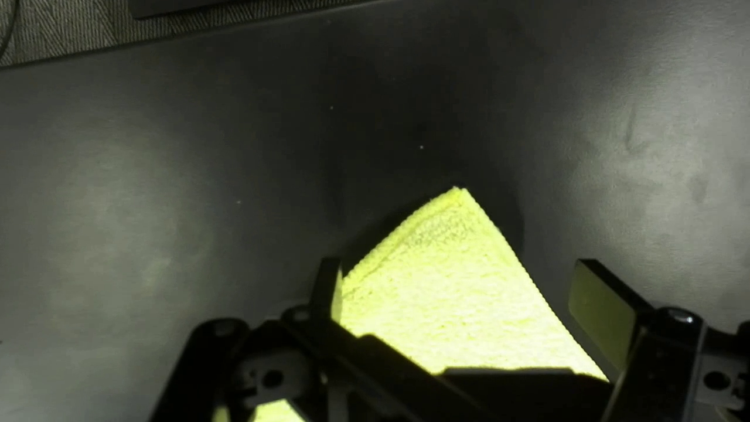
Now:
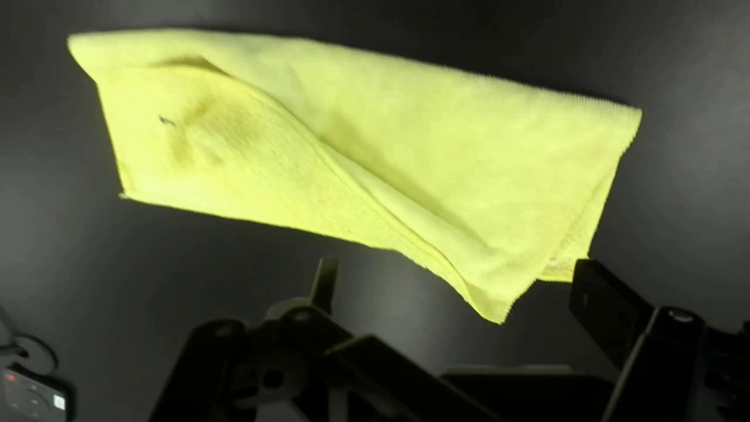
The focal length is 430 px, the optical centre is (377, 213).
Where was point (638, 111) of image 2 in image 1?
out of view
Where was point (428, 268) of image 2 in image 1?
out of view
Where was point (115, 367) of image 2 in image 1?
out of view
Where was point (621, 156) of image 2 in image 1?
out of view
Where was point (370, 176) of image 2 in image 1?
out of view
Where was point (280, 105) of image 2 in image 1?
out of view
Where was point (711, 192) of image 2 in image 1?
out of view
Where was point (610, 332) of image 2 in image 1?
on the gripper
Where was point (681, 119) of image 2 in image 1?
out of view
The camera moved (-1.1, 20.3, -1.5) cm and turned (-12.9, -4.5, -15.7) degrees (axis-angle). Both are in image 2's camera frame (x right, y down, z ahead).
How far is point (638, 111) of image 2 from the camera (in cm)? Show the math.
Match in image 1: out of view, so can't triangulate
Estimated depth ≈ 24.9 cm
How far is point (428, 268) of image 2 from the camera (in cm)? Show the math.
Match in image 1: out of view, so can't triangulate
Estimated depth ≈ 32.8 cm
